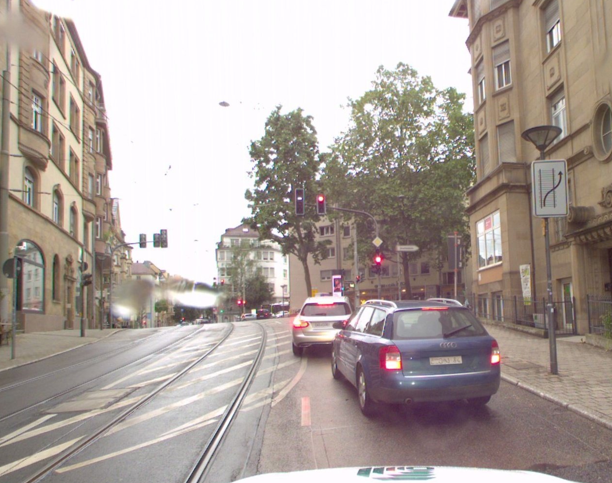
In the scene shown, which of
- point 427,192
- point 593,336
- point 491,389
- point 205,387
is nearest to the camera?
point 491,389

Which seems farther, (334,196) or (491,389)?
(334,196)

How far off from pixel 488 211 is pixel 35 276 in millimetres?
22074

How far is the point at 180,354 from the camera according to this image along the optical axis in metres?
13.9

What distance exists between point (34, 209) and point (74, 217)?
332 inches

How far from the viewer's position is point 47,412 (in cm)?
729

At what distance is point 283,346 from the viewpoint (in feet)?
46.0

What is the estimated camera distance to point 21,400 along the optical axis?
28.4ft

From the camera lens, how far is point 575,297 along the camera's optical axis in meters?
12.9

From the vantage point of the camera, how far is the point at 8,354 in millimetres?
16392

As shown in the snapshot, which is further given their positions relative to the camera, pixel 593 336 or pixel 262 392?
pixel 593 336

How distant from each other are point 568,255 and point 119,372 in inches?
527

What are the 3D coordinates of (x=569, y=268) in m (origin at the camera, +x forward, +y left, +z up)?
(14.25, -8.70, -0.83)

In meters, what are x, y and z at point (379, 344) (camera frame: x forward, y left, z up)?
(5.48, -0.91, -1.22)

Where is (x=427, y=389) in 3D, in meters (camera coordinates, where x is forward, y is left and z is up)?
(5.07, -1.39, -1.65)

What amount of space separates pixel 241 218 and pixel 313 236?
957 cm

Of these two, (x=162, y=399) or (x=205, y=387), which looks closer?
(x=162, y=399)

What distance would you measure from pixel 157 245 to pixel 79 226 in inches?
193

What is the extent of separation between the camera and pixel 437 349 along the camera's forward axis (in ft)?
17.2

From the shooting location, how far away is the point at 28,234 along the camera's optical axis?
24352 mm

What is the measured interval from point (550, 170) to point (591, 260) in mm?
6919

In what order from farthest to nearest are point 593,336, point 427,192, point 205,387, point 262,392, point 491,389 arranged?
1. point 427,192
2. point 593,336
3. point 205,387
4. point 262,392
5. point 491,389

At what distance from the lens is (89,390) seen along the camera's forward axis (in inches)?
353
